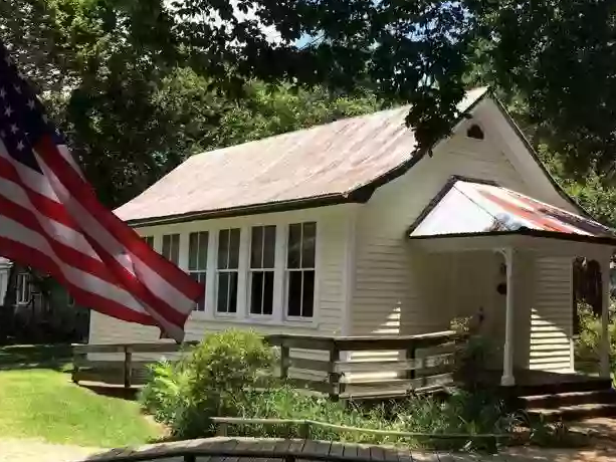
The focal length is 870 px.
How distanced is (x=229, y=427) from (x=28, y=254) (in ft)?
27.6

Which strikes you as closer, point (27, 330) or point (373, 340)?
point (373, 340)

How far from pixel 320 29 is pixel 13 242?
18.2 ft

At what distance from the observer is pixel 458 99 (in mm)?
8933

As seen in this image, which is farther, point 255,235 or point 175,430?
point 255,235

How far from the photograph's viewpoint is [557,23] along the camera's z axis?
35.6 ft

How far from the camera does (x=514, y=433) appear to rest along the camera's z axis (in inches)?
494

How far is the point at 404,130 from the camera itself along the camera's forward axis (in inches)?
672

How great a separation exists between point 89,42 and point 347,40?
54.5 feet

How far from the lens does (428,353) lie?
47.9 ft

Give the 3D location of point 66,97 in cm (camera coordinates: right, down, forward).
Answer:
(-739, -408, 2681)

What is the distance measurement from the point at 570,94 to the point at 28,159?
8.17m

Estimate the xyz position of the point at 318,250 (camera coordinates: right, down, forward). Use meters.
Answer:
(0.18, 0.36, 15.75)

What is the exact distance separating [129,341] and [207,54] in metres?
13.4

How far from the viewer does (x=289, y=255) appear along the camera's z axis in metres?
16.4

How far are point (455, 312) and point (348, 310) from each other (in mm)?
2621

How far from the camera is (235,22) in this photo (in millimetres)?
9336

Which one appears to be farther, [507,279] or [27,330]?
[27,330]

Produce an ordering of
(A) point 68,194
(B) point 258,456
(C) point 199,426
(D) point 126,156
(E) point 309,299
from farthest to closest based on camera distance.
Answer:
1. (D) point 126,156
2. (E) point 309,299
3. (C) point 199,426
4. (B) point 258,456
5. (A) point 68,194

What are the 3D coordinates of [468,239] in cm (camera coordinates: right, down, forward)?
(271, 14, 1467)

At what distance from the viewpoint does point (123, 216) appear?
69.9 ft

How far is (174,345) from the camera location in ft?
55.6

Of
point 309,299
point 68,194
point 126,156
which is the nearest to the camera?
point 68,194
